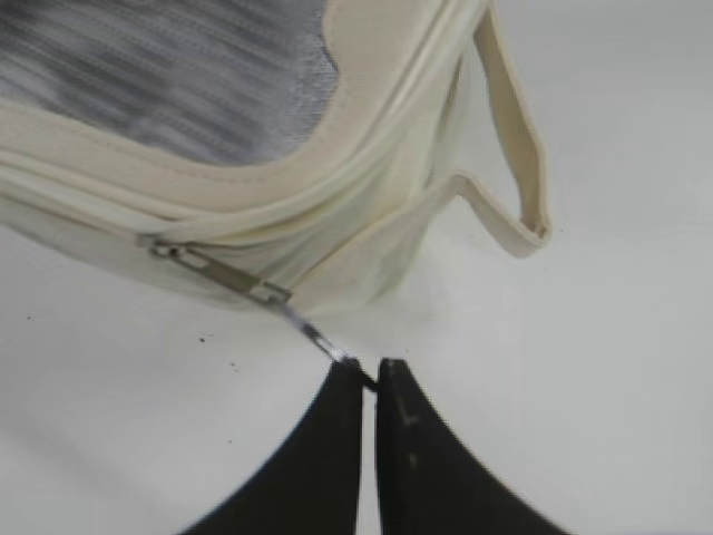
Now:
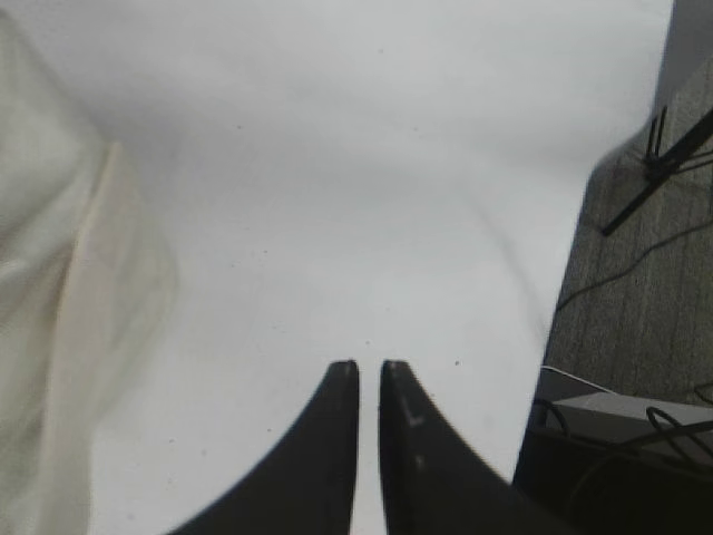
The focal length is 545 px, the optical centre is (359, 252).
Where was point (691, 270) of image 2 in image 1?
out of view
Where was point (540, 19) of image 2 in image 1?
out of view
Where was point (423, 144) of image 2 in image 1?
out of view
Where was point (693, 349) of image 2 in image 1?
out of view
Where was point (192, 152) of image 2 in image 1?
out of view
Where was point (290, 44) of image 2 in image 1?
out of view
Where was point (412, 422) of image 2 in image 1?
on the gripper
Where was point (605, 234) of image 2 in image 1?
out of view
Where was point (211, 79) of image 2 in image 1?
out of view
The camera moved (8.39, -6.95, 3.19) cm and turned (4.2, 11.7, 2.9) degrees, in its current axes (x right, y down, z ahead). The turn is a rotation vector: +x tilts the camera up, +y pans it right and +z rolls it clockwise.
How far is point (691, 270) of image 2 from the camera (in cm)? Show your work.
In image 1: out of view, so can't triangulate
Depth by eye ≈ 131.7 cm
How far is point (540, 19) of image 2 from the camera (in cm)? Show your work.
In image 1: out of view, so can't triangulate
Depth by eye ≈ 31.3 cm
